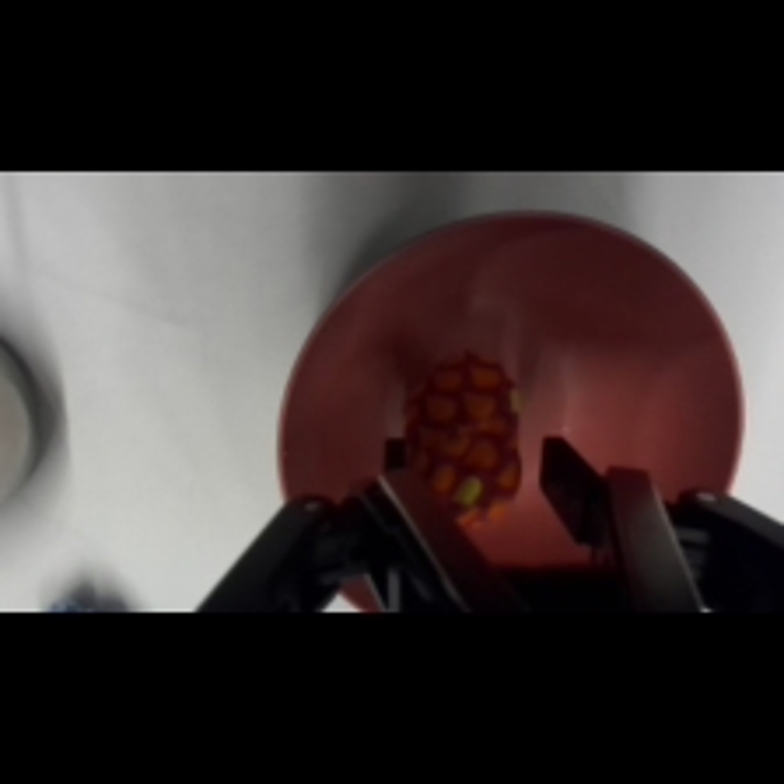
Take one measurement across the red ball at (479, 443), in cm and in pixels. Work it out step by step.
Physical size: about 4.3 cm
Opposite edges: (420, 384), (517, 480)
Size in pixels = sqrt((517 - 420)^2 + (480 - 384)^2) = 136 px
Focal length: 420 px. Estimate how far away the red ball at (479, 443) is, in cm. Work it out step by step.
Distance = focal length * physical size / size in pixels = 420 * 4.3 / 136 = 13.3 cm
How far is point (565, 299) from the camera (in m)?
0.191
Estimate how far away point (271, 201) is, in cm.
19.0
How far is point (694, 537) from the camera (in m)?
0.101
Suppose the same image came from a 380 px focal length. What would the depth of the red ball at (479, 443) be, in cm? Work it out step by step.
Distance = focal length * physical size / size in pixels = 380 * 4.3 / 136 = 12.0 cm
